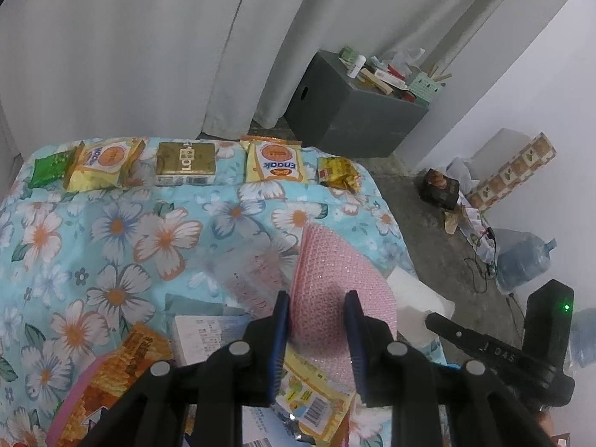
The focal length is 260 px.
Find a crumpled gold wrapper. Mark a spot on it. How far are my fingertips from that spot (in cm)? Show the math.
Where the fingertips would meet: pixel (311, 305), depth ≈ 13.1 cm
Crumpled gold wrapper: pixel (339, 175), depth ≈ 34.5 cm
Forward = object depth - fingertip depth = 34.5 - 13.1 = 21.4 cm
Right of the fingertips ≈ 3.7 cm
Down from the fingertips ≈ -11.9 cm
Straight-line distance = sqrt(forward^2 + right^2 + down^2) = sqrt(21.4^2 + 3.7^2 + (-11.9)^2) = 24.8 cm
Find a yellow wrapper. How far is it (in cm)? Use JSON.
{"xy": [313, 406], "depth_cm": 14.5}
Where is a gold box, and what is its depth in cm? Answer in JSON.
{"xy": [186, 164], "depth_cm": 25.0}
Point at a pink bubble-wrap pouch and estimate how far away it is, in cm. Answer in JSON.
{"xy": [335, 275], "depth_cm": 12.9}
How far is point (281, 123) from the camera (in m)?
1.168
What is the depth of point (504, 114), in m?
1.134
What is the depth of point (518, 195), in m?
1.259
